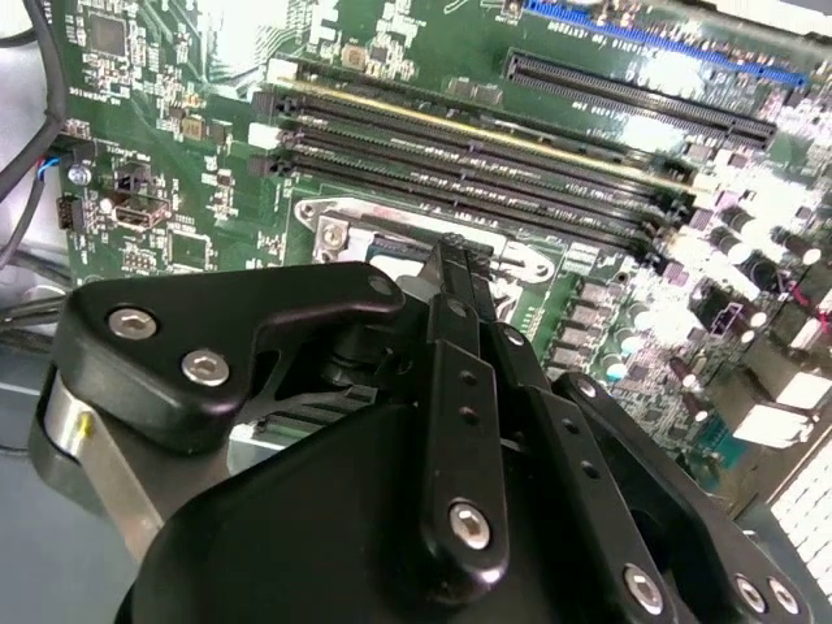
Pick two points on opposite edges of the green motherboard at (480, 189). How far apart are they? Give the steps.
True size ~ 28.0 cm
Edge pixels: (70, 88), (805, 270)
Size in pixels = sqrt((805 - 70)**2 + (270 - 88)**2) = 757 px
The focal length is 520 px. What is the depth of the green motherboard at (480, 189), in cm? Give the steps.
Distance from the camera = focal length * true size / size in pixels = 520 * 28.0 / 757 = 19.2 cm
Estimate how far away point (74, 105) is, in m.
0.184
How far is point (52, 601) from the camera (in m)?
0.174
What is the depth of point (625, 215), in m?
0.188
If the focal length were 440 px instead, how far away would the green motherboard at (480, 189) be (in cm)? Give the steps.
Distance from the camera = focal length * true size / size in pixels = 440 * 28.0 / 757 = 16.3 cm
